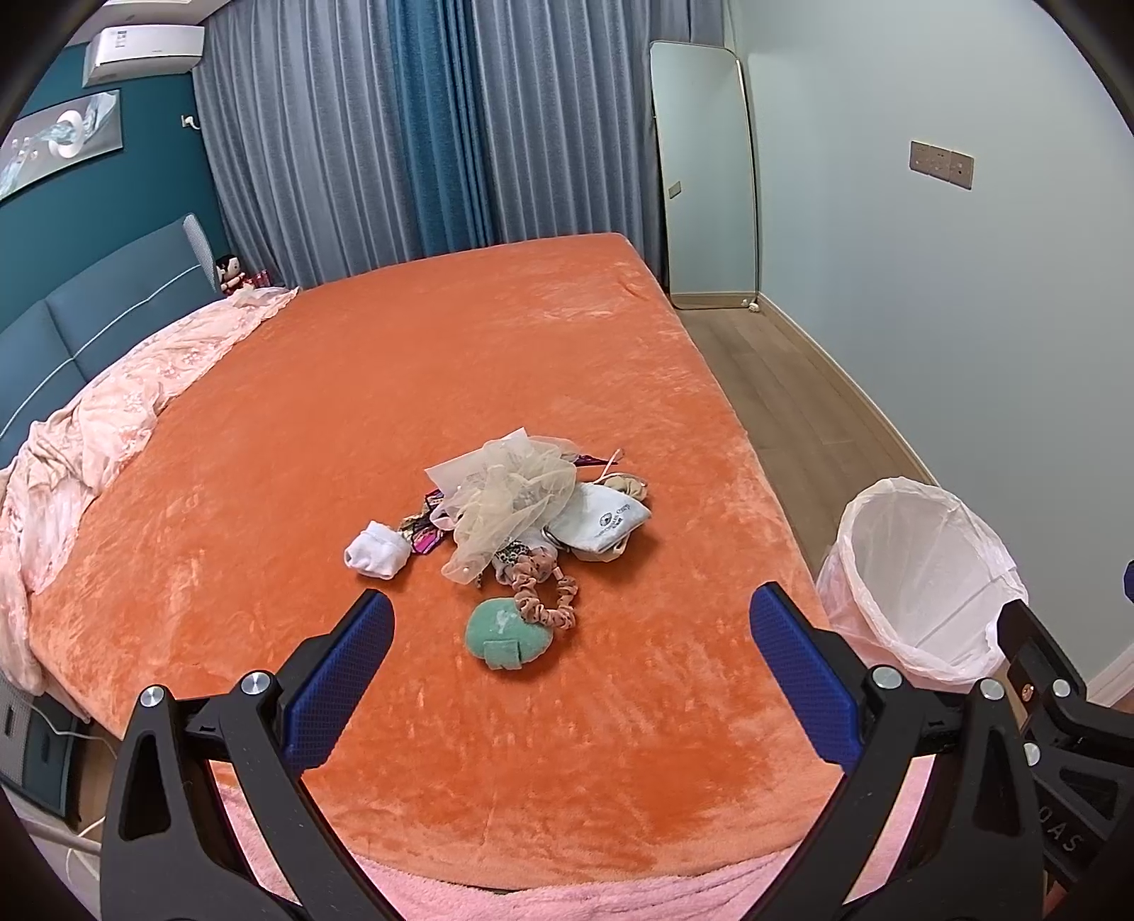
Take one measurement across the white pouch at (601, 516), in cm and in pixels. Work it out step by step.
True size: about 7.5 cm
Opposite edges: (574, 553), (621, 491)
Size in pixels = sqrt((621 - 574)^2 + (553 - 491)^2) = 78 px
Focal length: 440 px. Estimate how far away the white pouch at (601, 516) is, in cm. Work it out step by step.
Distance from the camera = focal length * true size / size in pixels = 440 * 7.5 / 78 = 42.3 cm
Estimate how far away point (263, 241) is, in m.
1.749
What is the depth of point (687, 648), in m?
0.329
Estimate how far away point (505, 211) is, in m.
1.806
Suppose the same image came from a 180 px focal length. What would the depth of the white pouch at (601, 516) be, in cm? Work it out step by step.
Distance from the camera = focal length * true size / size in pixels = 180 * 7.5 / 78 = 17.3 cm
